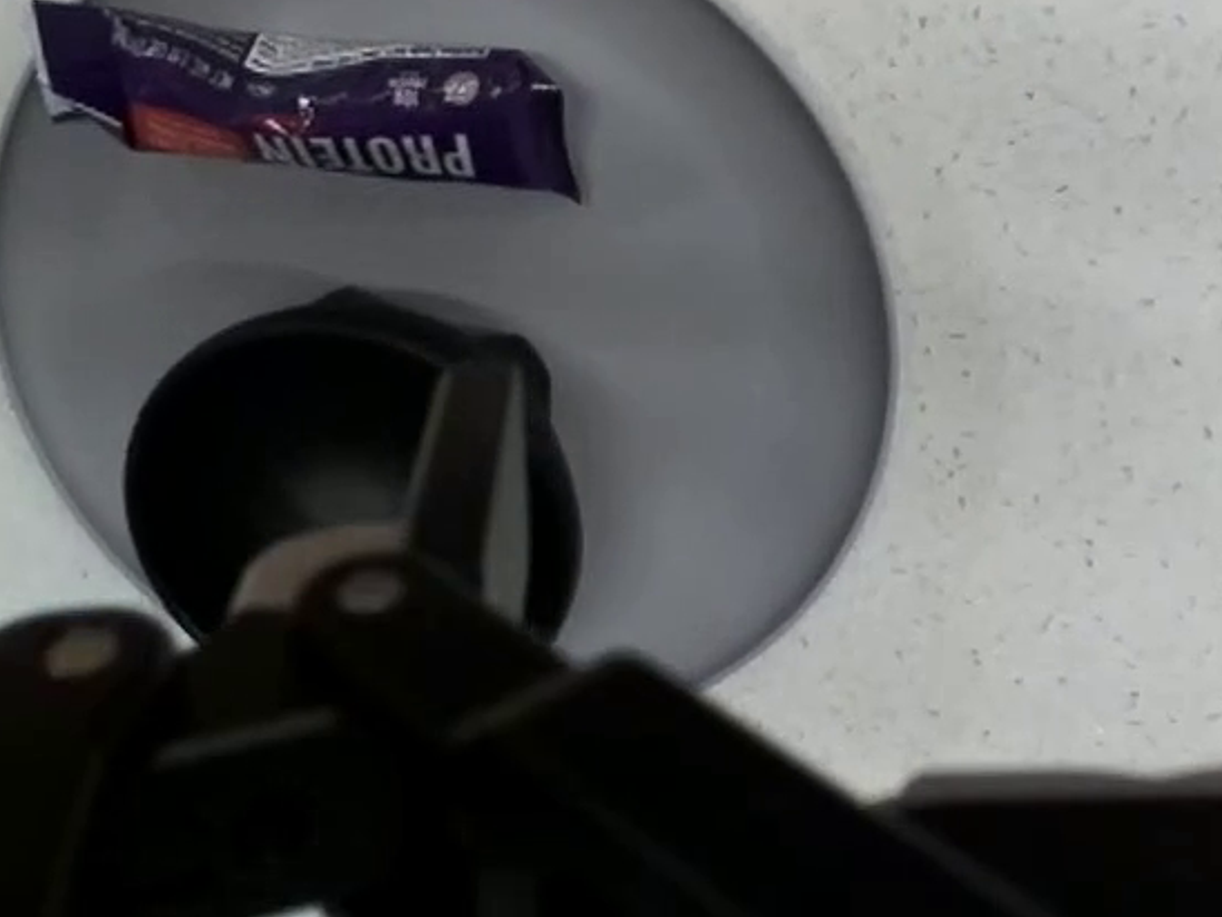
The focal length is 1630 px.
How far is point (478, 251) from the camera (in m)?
0.460
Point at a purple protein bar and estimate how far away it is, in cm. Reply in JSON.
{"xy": [435, 114], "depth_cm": 41.7}
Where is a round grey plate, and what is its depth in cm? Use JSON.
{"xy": [694, 293], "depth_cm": 45.2}
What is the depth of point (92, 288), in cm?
48.5
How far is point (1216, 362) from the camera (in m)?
0.435
